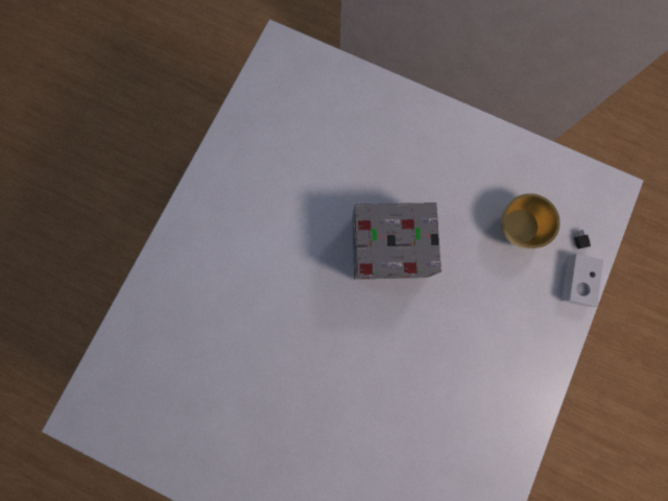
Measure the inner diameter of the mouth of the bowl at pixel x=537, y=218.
7.8 centimetres
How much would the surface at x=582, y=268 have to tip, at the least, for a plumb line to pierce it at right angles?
0°
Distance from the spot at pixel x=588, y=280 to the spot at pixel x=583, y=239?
6.9 centimetres
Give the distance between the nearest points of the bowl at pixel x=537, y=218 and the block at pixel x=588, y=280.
4.8 centimetres
